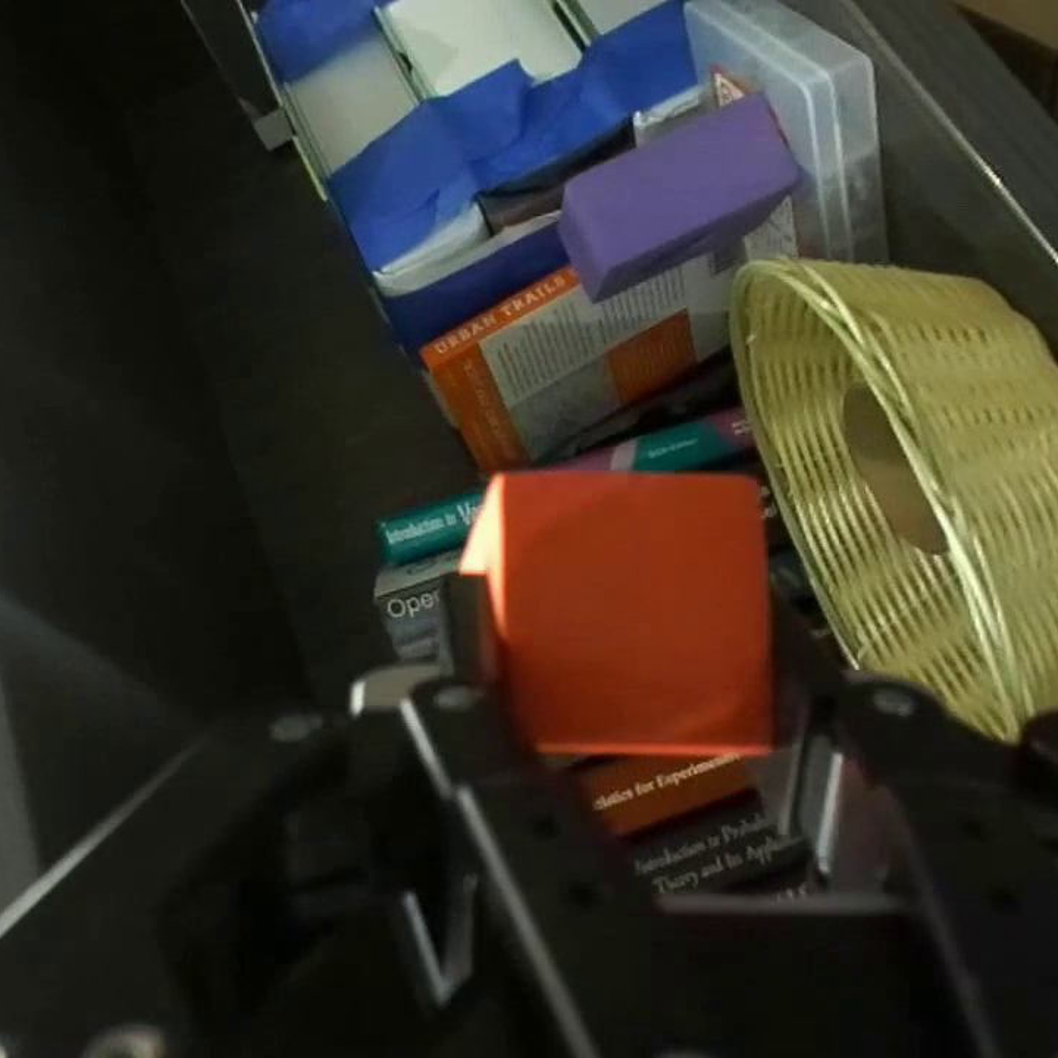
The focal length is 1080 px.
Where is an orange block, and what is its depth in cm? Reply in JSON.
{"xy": [631, 594], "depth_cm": 14.8}
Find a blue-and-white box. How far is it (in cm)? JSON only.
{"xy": [454, 146], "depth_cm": 47.4}
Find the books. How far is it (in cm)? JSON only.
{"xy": [704, 853], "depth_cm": 44.4}
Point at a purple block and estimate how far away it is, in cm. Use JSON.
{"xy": [681, 191], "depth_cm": 38.4}
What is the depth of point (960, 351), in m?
0.311
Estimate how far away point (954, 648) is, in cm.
42.6
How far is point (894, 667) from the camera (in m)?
0.437
